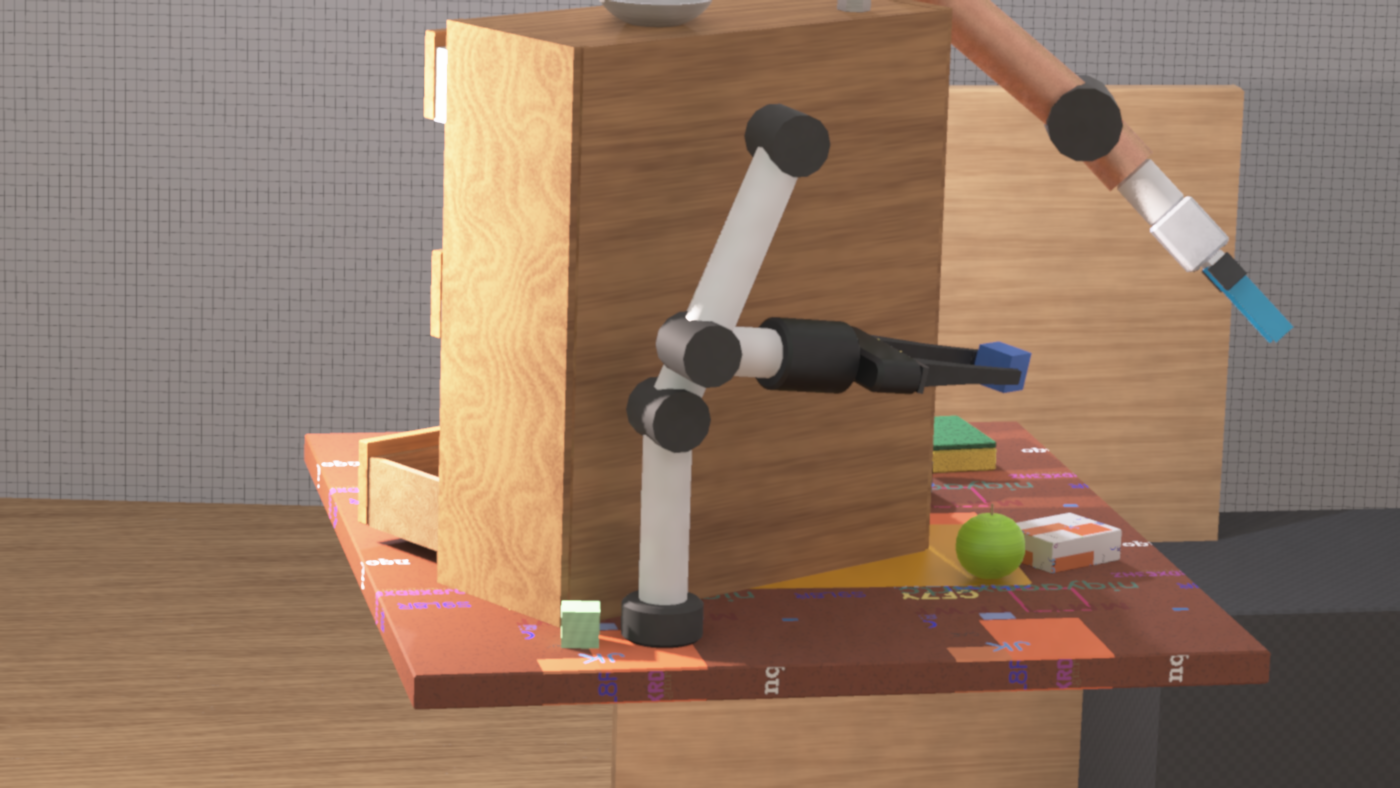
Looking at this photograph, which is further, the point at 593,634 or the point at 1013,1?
the point at 1013,1

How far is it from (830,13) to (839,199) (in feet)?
0.536

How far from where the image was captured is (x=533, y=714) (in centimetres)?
647.2

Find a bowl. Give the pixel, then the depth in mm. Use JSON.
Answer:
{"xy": [656, 11], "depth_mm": 3721}

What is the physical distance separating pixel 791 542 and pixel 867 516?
0.303 ft

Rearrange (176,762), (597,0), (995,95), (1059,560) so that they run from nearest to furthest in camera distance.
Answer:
(1059,560) → (995,95) → (176,762) → (597,0)

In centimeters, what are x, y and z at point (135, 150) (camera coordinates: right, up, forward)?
(-95.4, 41.1, 743.1)

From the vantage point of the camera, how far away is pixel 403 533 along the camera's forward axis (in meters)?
3.938

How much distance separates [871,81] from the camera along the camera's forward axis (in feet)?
12.643

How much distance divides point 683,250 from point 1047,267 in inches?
84.82

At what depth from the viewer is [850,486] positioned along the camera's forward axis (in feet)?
12.911

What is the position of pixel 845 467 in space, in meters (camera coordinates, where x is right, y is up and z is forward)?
(0.130, -0.066, 3.926)

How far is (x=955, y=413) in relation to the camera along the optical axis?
5.870m

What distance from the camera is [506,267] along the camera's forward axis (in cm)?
373.2

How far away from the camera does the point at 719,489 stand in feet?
12.563

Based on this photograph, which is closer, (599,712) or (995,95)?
(995,95)

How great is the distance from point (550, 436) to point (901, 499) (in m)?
0.411

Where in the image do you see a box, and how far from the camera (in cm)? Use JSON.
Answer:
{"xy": [1068, 543], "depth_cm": 395.9}

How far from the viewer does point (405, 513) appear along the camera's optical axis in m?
3.932
